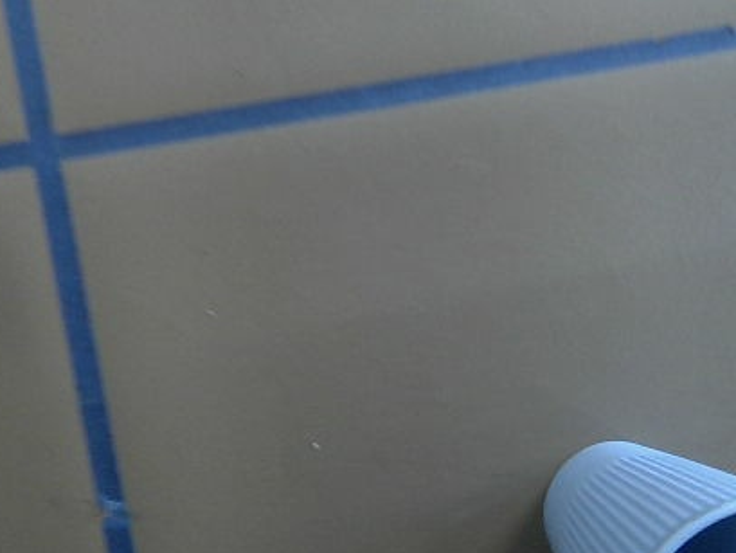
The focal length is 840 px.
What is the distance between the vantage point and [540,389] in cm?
32.5

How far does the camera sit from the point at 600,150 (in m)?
0.323

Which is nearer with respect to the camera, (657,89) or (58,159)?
(58,159)

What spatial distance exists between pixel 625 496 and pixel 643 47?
171 mm

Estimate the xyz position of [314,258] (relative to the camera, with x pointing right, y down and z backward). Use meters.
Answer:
(-0.020, -0.007, -0.314)

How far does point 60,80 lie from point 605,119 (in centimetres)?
20.4

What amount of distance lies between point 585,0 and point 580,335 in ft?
0.425

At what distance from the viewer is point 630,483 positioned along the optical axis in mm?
273

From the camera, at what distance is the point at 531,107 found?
32.0 cm

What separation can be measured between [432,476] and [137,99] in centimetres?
17.9

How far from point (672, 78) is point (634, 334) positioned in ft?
0.332

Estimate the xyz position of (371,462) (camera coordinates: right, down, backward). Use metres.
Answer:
(0.001, 0.070, -0.320)

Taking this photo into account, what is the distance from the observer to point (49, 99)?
30.1 centimetres

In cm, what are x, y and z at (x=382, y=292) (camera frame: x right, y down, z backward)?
(0.5, 0.6, -31.7)

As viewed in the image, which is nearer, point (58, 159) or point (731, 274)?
point (58, 159)

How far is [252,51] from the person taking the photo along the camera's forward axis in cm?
30.8

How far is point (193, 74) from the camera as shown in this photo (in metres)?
0.306

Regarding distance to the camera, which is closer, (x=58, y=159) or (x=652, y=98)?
(x=58, y=159)

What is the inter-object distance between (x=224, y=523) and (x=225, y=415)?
4.1cm

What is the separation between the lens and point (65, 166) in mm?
303

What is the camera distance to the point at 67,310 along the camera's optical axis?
0.306 metres
